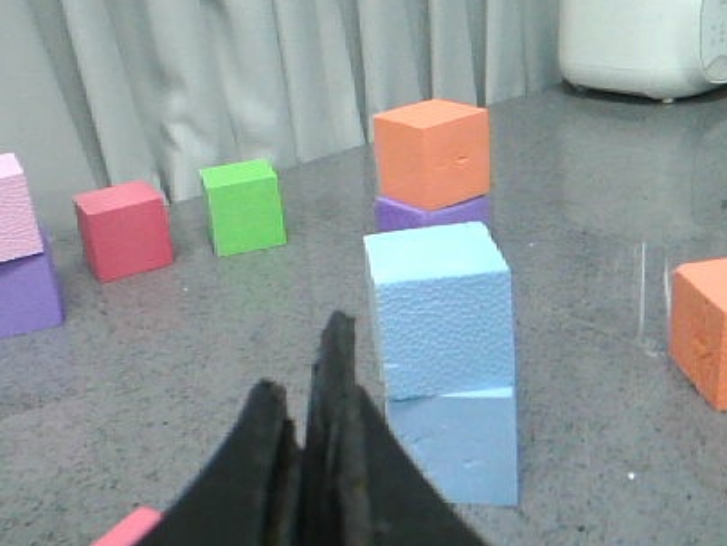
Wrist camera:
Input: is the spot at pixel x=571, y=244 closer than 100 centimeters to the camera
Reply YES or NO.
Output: YES
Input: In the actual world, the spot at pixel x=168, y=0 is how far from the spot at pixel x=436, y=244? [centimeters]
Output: Close to 50.8 centimeters.
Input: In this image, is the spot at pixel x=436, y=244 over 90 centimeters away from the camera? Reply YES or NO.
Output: NO
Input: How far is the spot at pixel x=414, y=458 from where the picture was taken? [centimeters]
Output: I'd estimate 42.4 centimeters.
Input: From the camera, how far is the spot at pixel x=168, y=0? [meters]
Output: Approximately 0.814 meters.
